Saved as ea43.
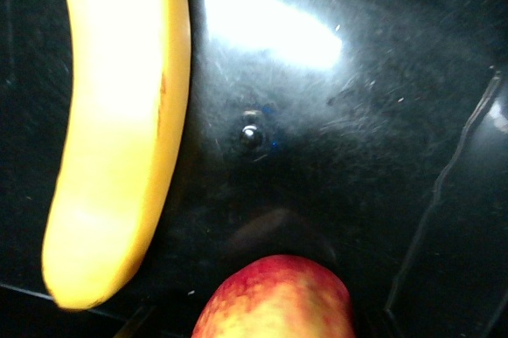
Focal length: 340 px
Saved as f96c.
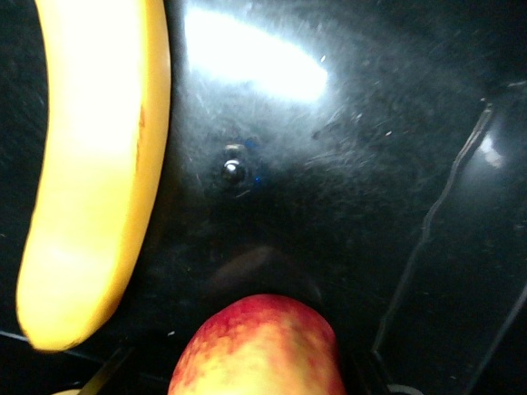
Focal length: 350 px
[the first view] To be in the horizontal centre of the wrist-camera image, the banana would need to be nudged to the right.
